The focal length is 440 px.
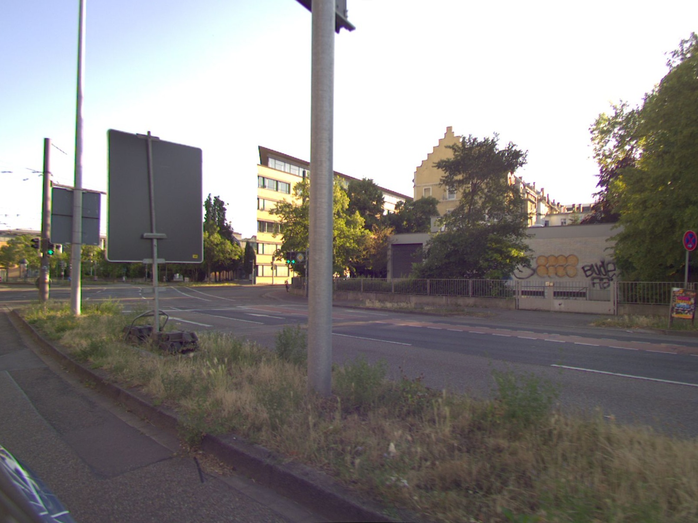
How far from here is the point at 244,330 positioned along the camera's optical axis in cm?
1229

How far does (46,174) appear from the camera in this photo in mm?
22216

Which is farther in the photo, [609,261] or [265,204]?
[265,204]

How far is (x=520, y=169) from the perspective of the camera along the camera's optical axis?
22.7 m

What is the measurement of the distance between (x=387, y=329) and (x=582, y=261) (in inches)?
861

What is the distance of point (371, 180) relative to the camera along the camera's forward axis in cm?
4715

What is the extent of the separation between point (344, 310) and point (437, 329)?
10362 millimetres

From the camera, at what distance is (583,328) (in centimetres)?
1408

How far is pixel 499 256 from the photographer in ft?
67.8

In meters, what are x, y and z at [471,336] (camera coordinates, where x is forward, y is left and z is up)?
(11.35, -3.24, -1.92)

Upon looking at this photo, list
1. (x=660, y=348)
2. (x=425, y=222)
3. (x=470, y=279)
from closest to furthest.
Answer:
(x=660, y=348) → (x=470, y=279) → (x=425, y=222)

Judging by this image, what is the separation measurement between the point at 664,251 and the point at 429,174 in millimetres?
51733

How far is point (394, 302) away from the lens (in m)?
24.4

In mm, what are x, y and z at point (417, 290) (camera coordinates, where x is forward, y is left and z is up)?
(23689, -3774, -1533)

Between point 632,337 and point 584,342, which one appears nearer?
point 584,342

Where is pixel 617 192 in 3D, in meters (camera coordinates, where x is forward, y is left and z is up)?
(44.04, -28.02, 7.02)

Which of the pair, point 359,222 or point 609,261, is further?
point 359,222

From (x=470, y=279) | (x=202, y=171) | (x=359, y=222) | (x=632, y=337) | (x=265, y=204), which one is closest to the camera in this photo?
(x=202, y=171)

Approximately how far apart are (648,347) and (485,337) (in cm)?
361

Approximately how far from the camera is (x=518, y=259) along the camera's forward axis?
21.1 metres

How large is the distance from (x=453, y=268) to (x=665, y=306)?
29.8 ft

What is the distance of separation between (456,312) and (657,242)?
803cm

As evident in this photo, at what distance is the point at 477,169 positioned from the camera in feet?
71.4
